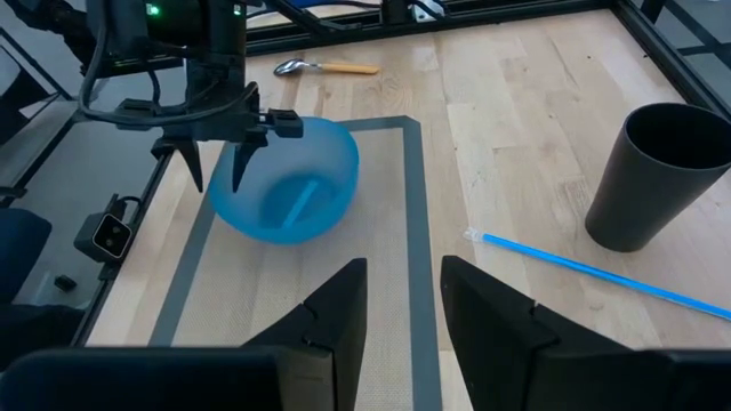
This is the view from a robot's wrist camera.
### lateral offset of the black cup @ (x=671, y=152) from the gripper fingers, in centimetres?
Right by 25.6 centimetres.

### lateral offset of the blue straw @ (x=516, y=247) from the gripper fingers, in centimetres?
Right by 14.4 centimetres.

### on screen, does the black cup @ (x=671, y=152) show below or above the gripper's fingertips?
Above.

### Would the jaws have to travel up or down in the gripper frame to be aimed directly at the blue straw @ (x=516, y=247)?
Down.

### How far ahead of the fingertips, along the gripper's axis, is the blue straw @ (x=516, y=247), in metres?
0.248 metres.

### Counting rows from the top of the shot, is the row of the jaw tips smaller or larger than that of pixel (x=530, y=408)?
Smaller.

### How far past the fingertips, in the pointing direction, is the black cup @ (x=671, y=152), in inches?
8.8 inches.

